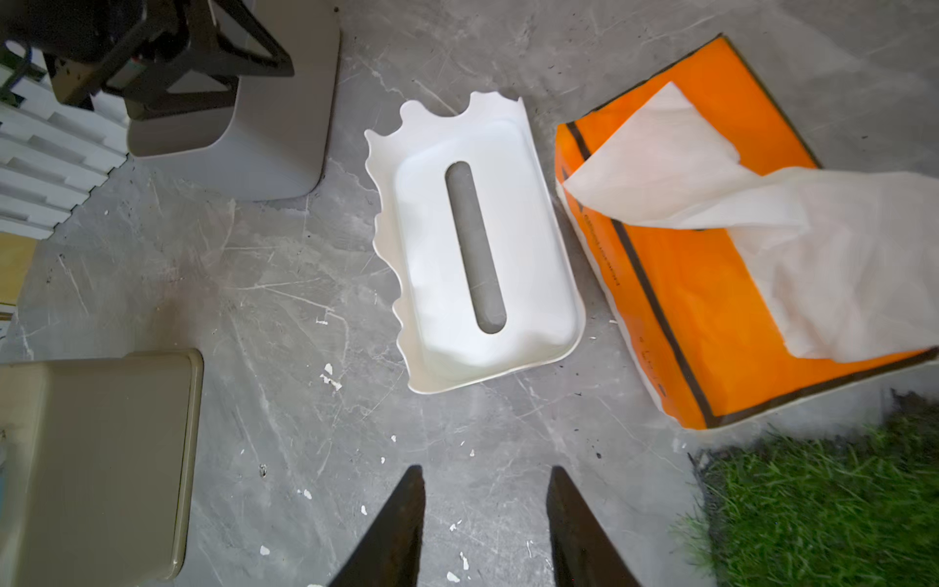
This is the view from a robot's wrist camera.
> Which horizontal direction in the image must a gripper holding the white slotted lid seen at (533, 263) go to deliver it to the orange tissue pack seen at (686, 315), left or right?
Right
> Is the pixel column number of the orange tissue pack seen at (686, 315) lower than that of the image's centre column?
No
